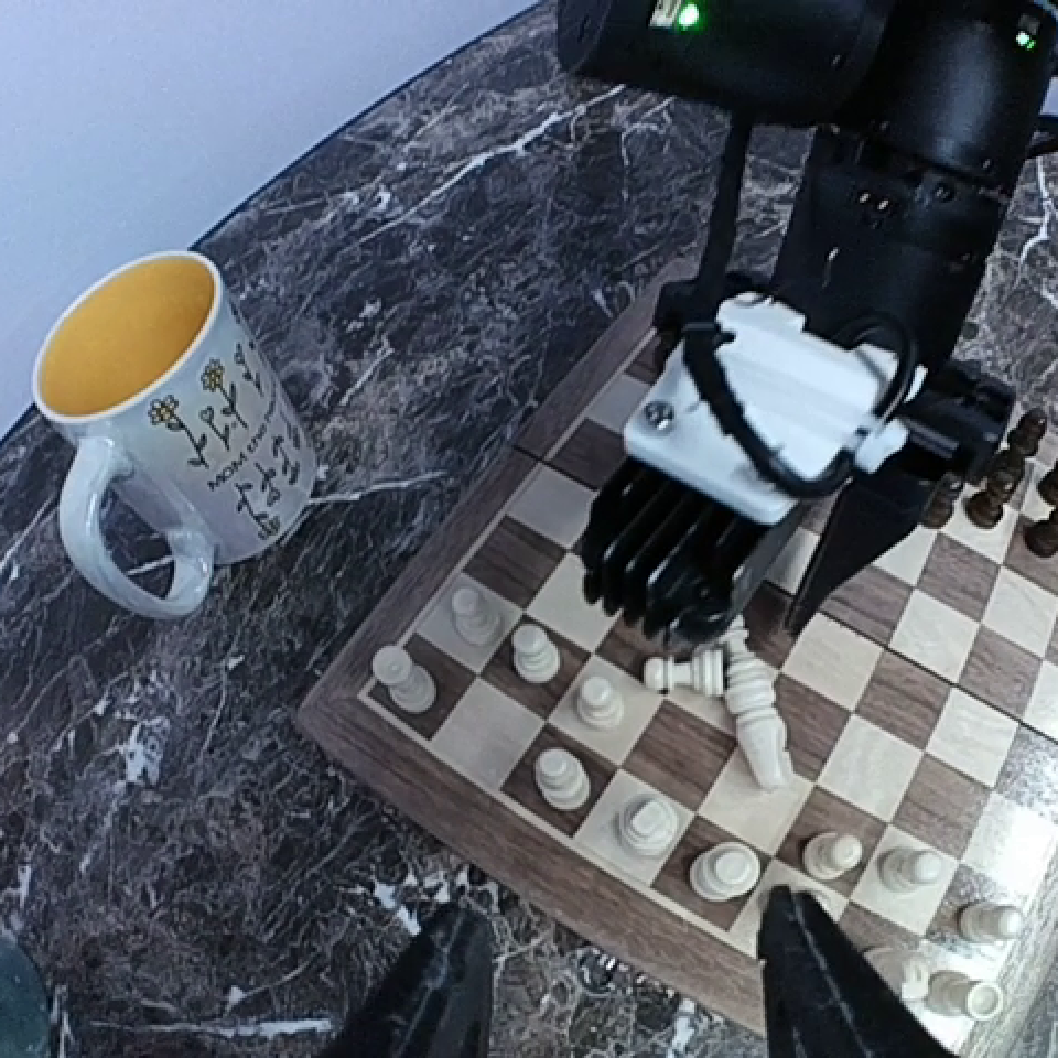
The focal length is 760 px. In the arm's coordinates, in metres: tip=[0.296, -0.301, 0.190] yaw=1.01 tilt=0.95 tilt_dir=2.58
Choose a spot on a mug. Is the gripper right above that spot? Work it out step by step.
Mug: at (166, 397)
Where the gripper would land: (629, 934)
Gap right in the picture ≈ -0.154 m
Gap up in the picture ≈ 0.157 m
Picture right, in the arm's axes = (cos(yaw), sin(yaw)) = (cos(1.01), sin(1.01)) = (0.532, 0.847)
Picture up, in the arm's axes = (-sin(yaw), cos(yaw)) = (-0.847, 0.532)
Move = gap right × picture right + gap up × picture up = -0.154 × (0.532, 0.847) + 0.157 × (-0.847, 0.532) = (-0.215, -0.047) m
New position = tip + move = (0.296, -0.301) + (-0.215, -0.047) = (0.081, -0.348) m
Length of the move = √((-0.215)² + (-0.047)²) = 0.220 m
Lined up (within 0.02 m)? 0.220 ≥ 0.02, so no
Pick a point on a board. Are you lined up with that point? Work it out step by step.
Board: at (964, 693)
Where the gripper would land: (629, 934)
Gap right in the picture ≈ 0.128 m
Gap up in the picture ≈ 0.077 m
Picture right, in the arm's axes = (cos(yaw), sin(yaw)) = (cos(1.01), sin(1.01)) = (0.532, 0.847)
Picture up, in the arm's axes = (-sin(yaw), cos(yaw)) = (-0.847, 0.532)
Move = gap right × picture right + gap up × picture up = 0.128 × (0.532, 0.847) + 0.077 × (-0.847, 0.532) = (0.003, 0.149) m
New position = tip + move = (0.296, -0.301) + (0.003, 0.149) = (0.299, -0.152) m
Length of the move = √(0.003² + 0.149²) = 0.149 m
Lined up (within 0.02 m)? 0.149 ≥ 0.02, so no
